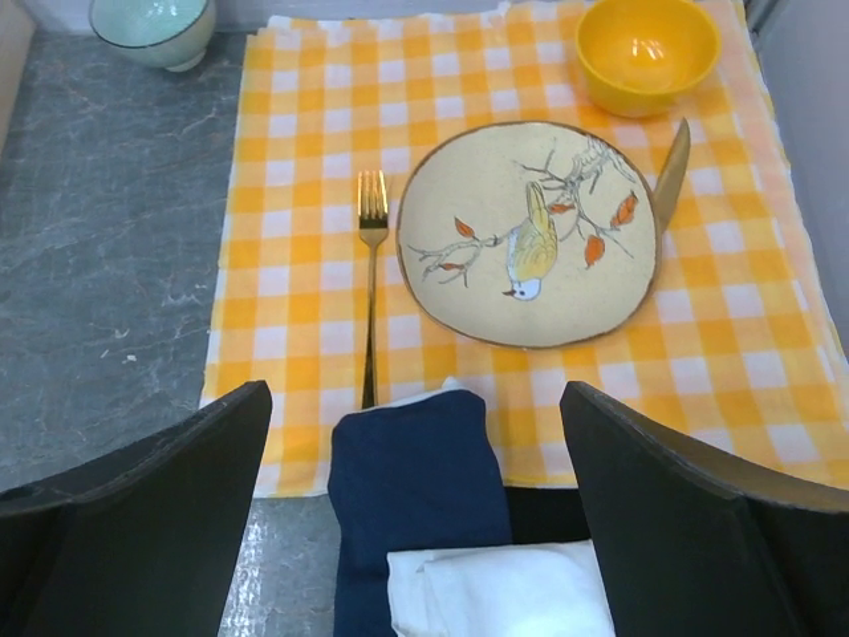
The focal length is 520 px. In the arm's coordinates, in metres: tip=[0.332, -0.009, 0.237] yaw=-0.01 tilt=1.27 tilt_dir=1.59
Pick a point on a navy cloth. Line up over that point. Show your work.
Navy cloth: at (414, 485)
Going straight down, the gripper lands at: (442, 469)
Gap right in the picture ≈ -0.017 m
Gap up in the picture ≈ -0.008 m
Picture right, in the arm's axes = (cos(yaw), sin(yaw)) = (cos(-0.01), sin(-0.01)) = (1.000, -0.010)
Picture up, in the arm's axes = (-sin(yaw), cos(yaw)) = (0.010, 1.000)
Move = gap right * picture right + gap up * picture up = -0.017 * (1.000, -0.010) + (-0.008) * (0.010, 1.000) = (-0.017, -0.008) m
Target = tip + move = (0.332, -0.009) + (-0.017, -0.008) = (0.315, -0.017) m
Distance to move = sqrt((-0.017)^2 + (-0.008)^2) = 0.019 m
Already lined up (within 0.02 m)? 0.019 < 0.02, so yes
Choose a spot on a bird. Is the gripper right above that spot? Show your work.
Bird: at (532, 242)
Going straight down, the gripper lands at: (442, 469)
Gap right in the picture ≈ 0.071 m
Gap up in the picture ≈ 0.171 m
Picture right, in the arm's axes = (cos(yaw), sin(yaw)) = (cos(-0.01), sin(-0.01)) = (1.000, -0.010)
Picture up, in the arm's axes = (-sin(yaw), cos(yaw)) = (0.010, 1.000)
Move = gap right * picture right + gap up * picture up = 0.071 * (1.000, -0.010) + 0.171 * (0.010, 1.000) = (0.073, 0.170) m
Target = tip + move = (0.332, -0.009) + (0.073, 0.170) = (0.405, 0.161) m
Distance to move = sqrt(0.073^2 + 0.170^2) = 0.185 m
Lined up (within 0.02 m)? 0.185 >= 0.02, so no
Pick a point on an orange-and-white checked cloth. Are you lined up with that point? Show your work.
Orange-and-white checked cloth: at (730, 357)
Going straight down, the gripper lands at: (442, 469)
Gap right in the picture ≈ 0.203 m
Gap up in the picture ≈ 0.077 m
Picture right, in the arm's axes = (cos(yaw), sin(yaw)) = (cos(-0.01), sin(-0.01)) = (1.000, -0.010)
Picture up, in the arm's axes = (-sin(yaw), cos(yaw)) = (0.010, 1.000)
Move = gap right * picture right + gap up * picture up = 0.203 * (1.000, -0.010) + 0.077 * (0.010, 1.000) = (0.204, 0.075) m
Target = tip + move = (0.332, -0.009) + (0.204, 0.075) = (0.536, 0.066) m
Distance to move = sqrt(0.204^2 + 0.075^2) = 0.217 m
Lined up (within 0.02 m)? 0.217 >= 0.02, so no
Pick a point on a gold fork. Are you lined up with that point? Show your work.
Gold fork: at (373, 209)
Going straight down, the gripper lands at: (442, 469)
Gap right in the picture ≈ -0.054 m
Gap up in the picture ≈ 0.211 m
Picture right, in the arm's axes = (cos(yaw), sin(yaw)) = (cos(-0.01), sin(-0.01)) = (1.000, -0.010)
Picture up, in the arm's axes = (-sin(yaw), cos(yaw)) = (0.010, 1.000)
Move = gap right * picture right + gap up * picture up = -0.054 * (1.000, -0.010) + 0.211 * (0.010, 1.000) = (-0.052, 0.212) m
Target = tip + move = (0.332, -0.009) + (-0.052, 0.212) = (0.280, 0.203) m
Distance to move = sqrt((-0.052)^2 + 0.212^2) = 0.218 m
Lined up (within 0.02 m)? 0.218 >= 0.02, so no
